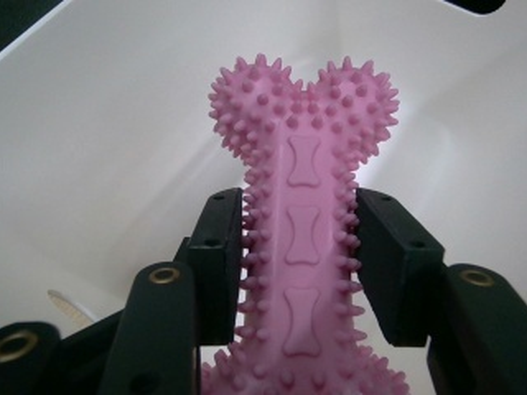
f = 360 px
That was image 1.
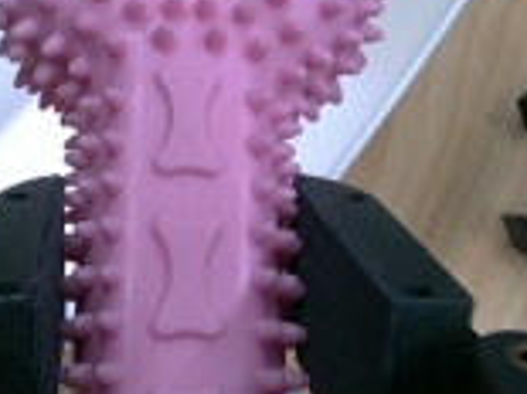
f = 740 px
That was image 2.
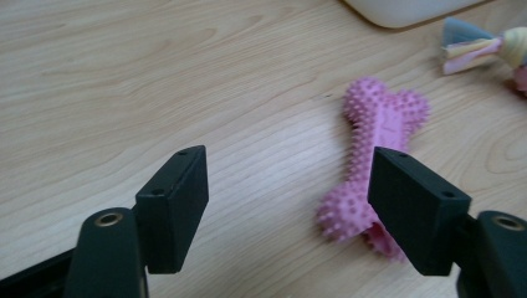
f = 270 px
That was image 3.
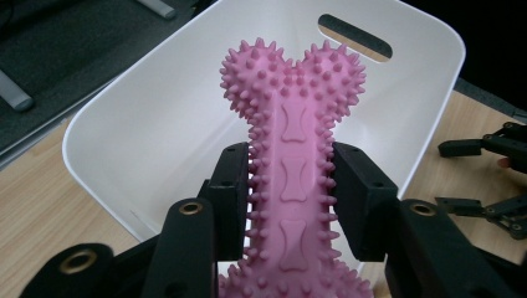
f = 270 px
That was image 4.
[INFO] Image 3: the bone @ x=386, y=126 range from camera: 6.6 in
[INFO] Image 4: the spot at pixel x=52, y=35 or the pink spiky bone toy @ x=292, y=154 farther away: the spot at pixel x=52, y=35
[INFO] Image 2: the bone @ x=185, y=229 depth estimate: 3.2 in
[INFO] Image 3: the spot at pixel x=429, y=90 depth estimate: 9.0 in
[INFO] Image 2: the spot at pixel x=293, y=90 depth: 3.6 in
